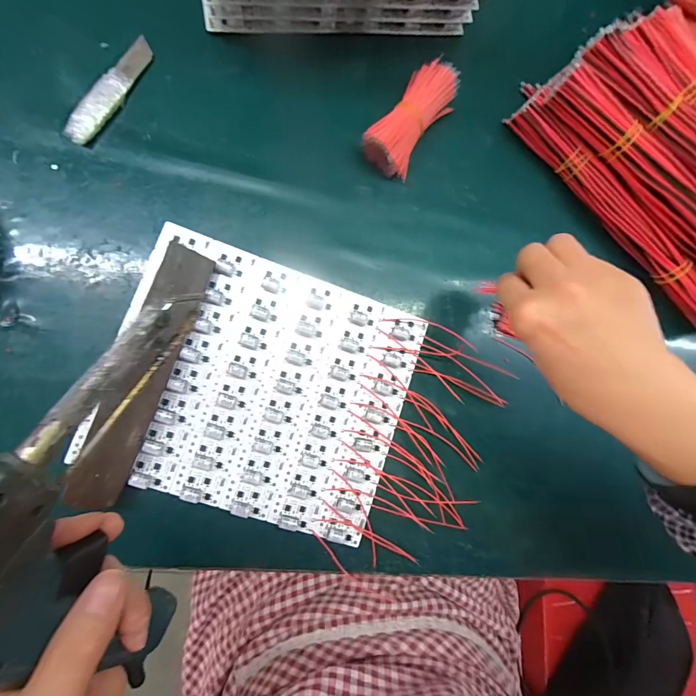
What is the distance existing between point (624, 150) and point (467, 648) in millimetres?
459

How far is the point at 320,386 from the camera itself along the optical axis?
31.2 cm

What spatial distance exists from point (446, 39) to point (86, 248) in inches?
15.21

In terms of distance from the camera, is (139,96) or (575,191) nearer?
(139,96)

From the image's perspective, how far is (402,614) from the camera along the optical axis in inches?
13.24

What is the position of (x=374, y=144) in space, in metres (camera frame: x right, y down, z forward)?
(0.023, -0.173, 0.308)

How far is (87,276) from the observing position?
288mm

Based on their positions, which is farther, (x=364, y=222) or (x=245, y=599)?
(x=245, y=599)

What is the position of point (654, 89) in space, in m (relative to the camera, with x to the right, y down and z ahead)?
(0.255, -0.214, 0.302)

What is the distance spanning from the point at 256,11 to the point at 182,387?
1.040ft

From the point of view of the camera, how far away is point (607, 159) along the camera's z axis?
327mm

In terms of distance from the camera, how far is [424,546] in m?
0.312

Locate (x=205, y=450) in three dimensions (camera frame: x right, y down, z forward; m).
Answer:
(-0.115, 0.083, 0.293)

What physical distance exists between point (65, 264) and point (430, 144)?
0.328 m

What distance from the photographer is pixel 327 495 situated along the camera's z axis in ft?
1.001

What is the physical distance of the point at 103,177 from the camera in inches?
11.61

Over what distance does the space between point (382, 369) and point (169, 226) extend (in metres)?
0.214

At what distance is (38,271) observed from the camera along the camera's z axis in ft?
0.923

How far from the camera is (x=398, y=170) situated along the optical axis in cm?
32.0

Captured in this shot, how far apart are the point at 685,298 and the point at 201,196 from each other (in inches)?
18.18

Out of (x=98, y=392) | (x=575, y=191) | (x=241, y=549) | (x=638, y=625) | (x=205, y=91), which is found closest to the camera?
(x=98, y=392)

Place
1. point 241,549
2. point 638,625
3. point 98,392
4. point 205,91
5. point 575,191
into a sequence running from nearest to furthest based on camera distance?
point 98,392
point 241,549
point 205,91
point 575,191
point 638,625
